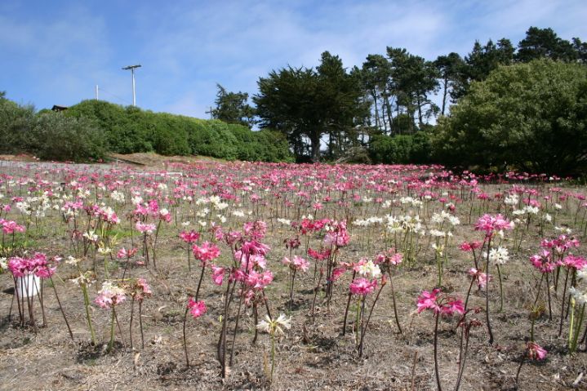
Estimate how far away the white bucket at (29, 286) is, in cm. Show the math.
Endpoints: (16, 286), (40, 286)
True size ≈ 21.6 cm
Apparent size = 40 - 16 = 24 px
Focal length ≈ 410 px
Depth = focal length * true size / apparent size = 410 * 21.6 / 24 = 369.0 cm
